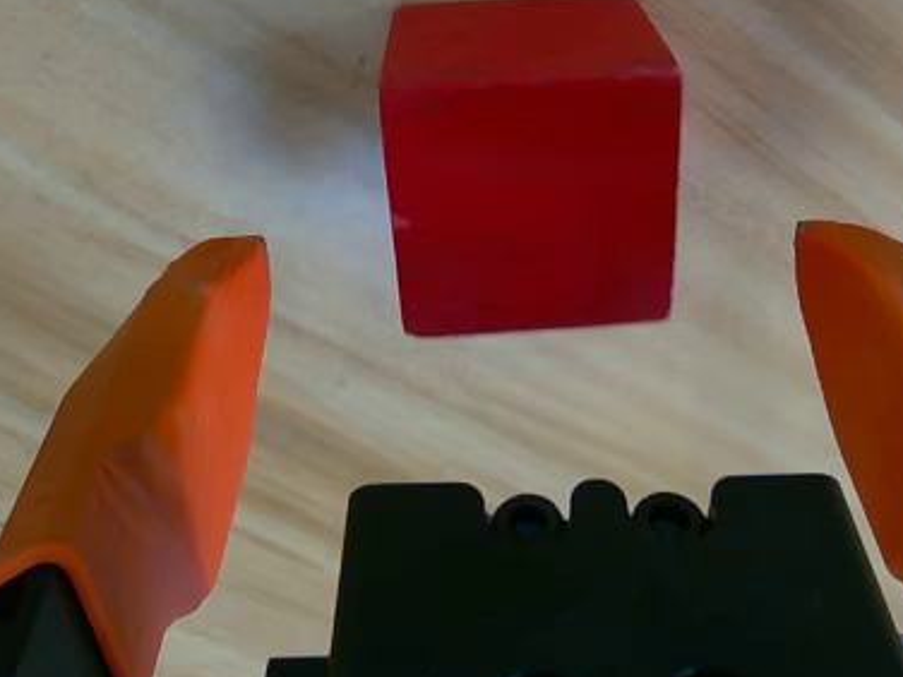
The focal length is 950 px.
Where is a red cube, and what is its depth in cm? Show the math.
Location: (529, 109)
Edge pixels: (387, 172), (679, 154)
Apparent size = sqrt((679 - 387)**2 + (172 - 154)**2) = 293 px
Actual size ~ 3.9 cm
Depth = focal length * actual size / apparent size = 950 * 3.9 / 293 = 12.6 cm
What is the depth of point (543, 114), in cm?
12.4
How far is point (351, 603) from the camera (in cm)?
7.2
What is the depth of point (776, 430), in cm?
20.1
